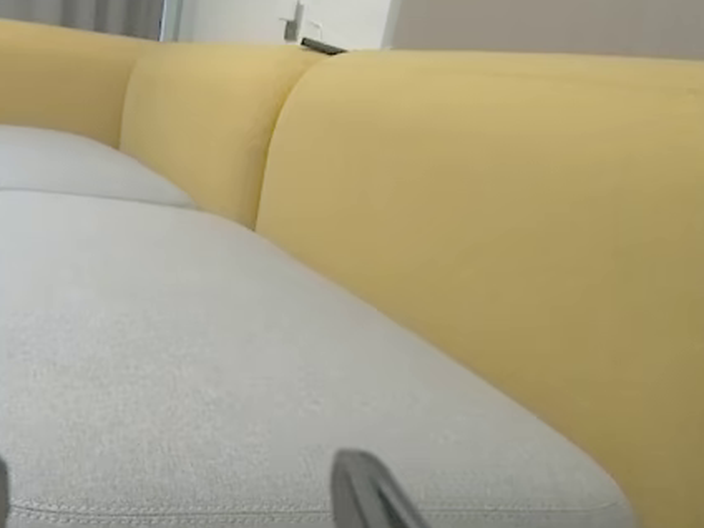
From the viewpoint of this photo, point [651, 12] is 1.295 m away.
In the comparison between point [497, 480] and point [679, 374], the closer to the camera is point [497, 480].
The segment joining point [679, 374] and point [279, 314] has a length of 0.371 m.
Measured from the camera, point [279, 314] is 0.874 m away.
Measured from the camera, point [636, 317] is 0.807 m away.
